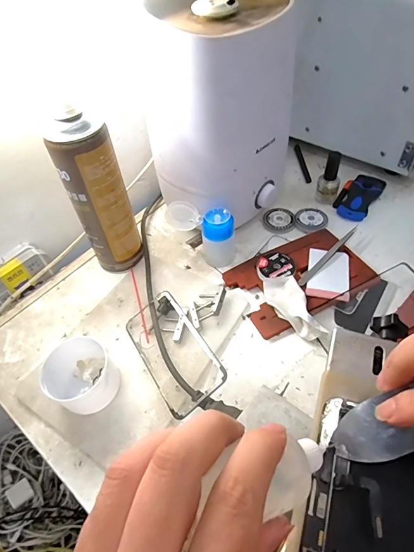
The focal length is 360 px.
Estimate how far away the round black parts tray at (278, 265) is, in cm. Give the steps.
Edges: (255, 268), (294, 263)
Real size ≈ 5.1 cm
Size in the image = √((294 - 255)² + (268 - 263)²) = 39 px
Distance from the camera = focal length × real size / size in the image = 360 × 5.1 / 39 = 47.1 cm
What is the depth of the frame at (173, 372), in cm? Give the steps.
Edges: (142, 308), (206, 403)
Real size ≈ 12.7 cm
Size in the image = √((206 - 142)² + (403 - 308)²) = 115 px
Distance from the camera = focal length × real size / size in the image = 360 × 12.7 / 115 = 39.8 cm
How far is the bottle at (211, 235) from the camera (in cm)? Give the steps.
Edges: (171, 202), (231, 264)
Real size ≈ 11.5 cm
Size in the image = √((231 - 171)² + (264 - 202)²) = 86 px
Distance from the camera = focal length × real size / size in the image = 360 × 11.5 / 86 = 48.1 cm
